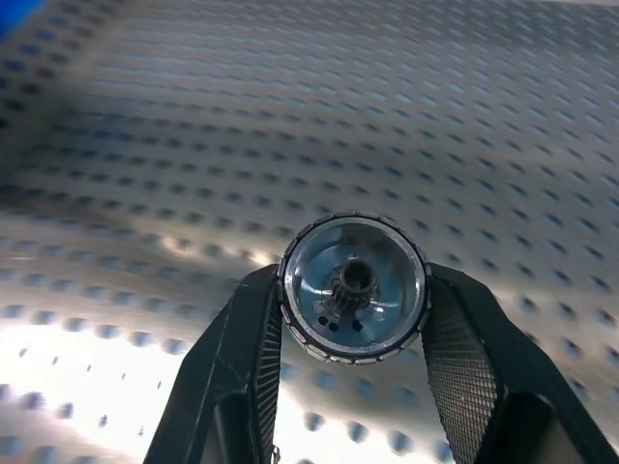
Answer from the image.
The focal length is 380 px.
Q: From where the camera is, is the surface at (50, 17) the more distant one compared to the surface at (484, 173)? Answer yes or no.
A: Yes
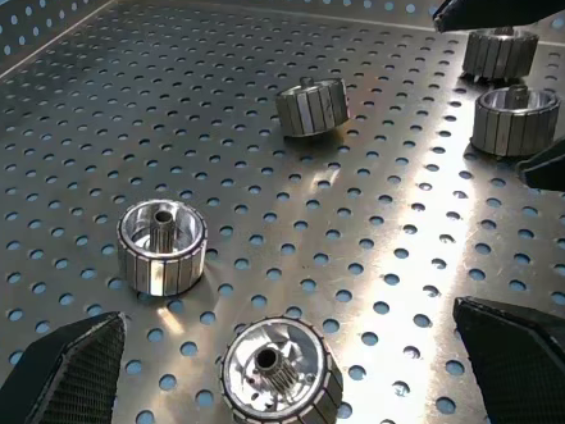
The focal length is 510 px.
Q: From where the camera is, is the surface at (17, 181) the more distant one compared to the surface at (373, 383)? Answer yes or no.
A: Yes
